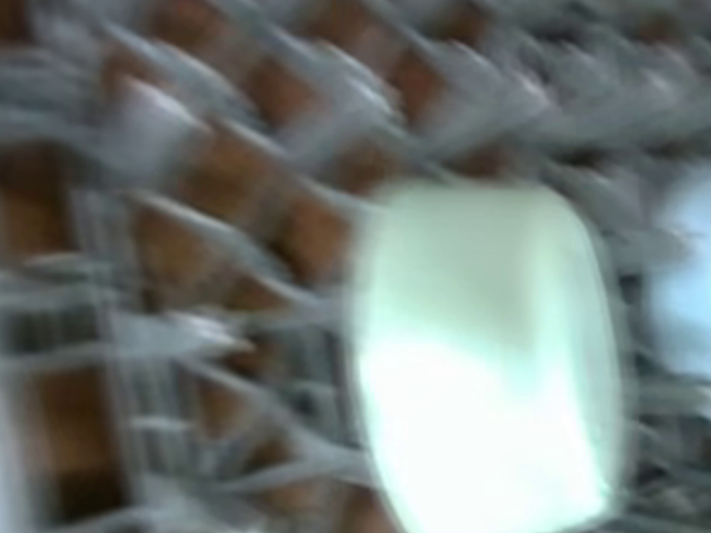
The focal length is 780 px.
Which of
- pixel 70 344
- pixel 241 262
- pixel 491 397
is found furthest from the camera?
pixel 241 262

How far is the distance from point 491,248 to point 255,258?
0.10 metres

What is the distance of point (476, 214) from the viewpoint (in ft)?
0.74

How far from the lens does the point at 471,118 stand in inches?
11.77

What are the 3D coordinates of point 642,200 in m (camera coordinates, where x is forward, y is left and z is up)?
(0.303, -0.116, 0.027)

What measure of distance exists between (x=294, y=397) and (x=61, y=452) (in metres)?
0.07

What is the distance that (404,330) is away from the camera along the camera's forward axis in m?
0.21

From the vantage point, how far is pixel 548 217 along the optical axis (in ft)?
0.76

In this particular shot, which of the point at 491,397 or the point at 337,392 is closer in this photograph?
the point at 491,397

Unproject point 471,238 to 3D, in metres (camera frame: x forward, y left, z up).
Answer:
(0.219, -0.033, 0.008)

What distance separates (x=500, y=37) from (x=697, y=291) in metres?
0.13

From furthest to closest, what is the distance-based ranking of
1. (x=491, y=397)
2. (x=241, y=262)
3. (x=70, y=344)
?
1. (x=241, y=262)
2. (x=70, y=344)
3. (x=491, y=397)

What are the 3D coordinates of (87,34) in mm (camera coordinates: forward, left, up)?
(271, 84, 74)

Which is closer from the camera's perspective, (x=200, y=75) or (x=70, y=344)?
(x=70, y=344)

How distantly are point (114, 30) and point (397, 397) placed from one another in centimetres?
15.8

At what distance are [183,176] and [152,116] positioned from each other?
0.03m

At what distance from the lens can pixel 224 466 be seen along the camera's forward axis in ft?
0.89

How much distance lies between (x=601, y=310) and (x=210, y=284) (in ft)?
0.43

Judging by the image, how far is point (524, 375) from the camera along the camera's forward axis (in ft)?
0.70

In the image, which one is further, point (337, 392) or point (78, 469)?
point (337, 392)

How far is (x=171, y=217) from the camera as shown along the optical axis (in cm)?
27.5

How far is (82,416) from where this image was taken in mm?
262

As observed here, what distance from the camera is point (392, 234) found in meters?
0.22
